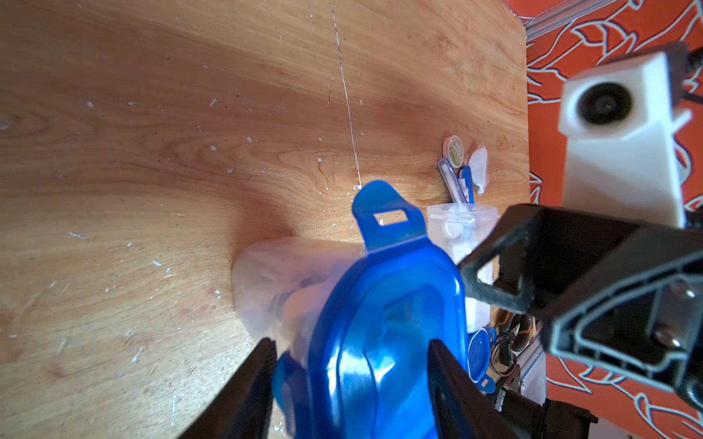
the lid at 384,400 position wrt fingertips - right: 0.5 in; down: 0.7 in; back: 0.3 in
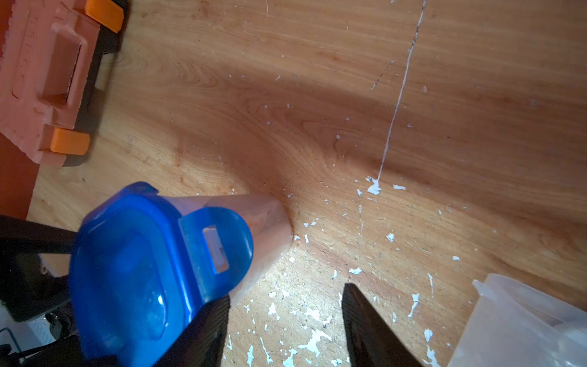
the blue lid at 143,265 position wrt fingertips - left: 2.7 in; up: 0.4 in; forward: 0.3 in
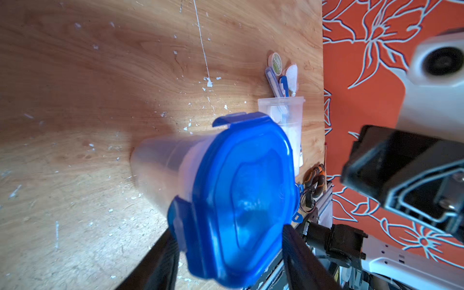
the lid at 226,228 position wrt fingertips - left: 0.2 in; up: 0.7 in; back: 0.4 in
